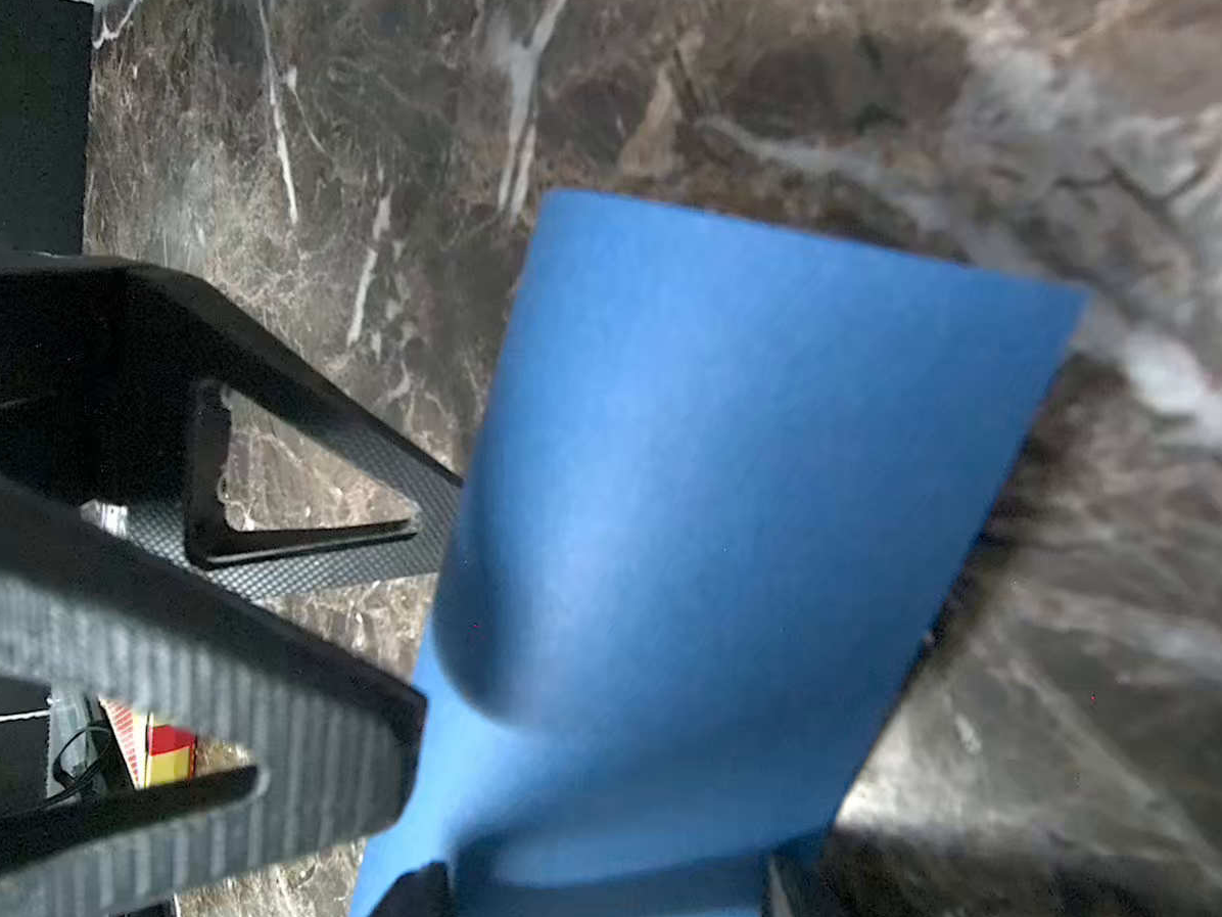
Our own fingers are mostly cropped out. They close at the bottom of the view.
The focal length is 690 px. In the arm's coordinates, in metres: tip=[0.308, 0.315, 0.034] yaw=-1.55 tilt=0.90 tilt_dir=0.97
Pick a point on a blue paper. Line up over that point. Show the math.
Blue paper: at (705, 735)
Spot straight below the gripper: (601, 896)
Offset right in the picture ~ 0.014 m
Offset up in the picture ~ 0.024 m
Picture right, in the arm's axes = (cos(yaw), sin(yaw)) = (cos(-1.55), sin(-1.55)) = (0.021, -1.000)
Picture up, in the arm's axes = (-sin(yaw), cos(yaw)) = (1.000, 0.021)
Move = offset right * picture right + offset up * picture up = 0.014 * (0.021, -1.000) + 0.024 * (1.000, 0.021) = (0.024, -0.013) m
Goal = tip + move = (0.308, 0.315) + (0.024, -0.013) = (0.332, 0.302) m
Distance to move = sqrt(0.024**2 + (-0.013)**2) = 0.027 m
Lined up before the move (within 0.02 m)? 0.027 >= 0.02, so no
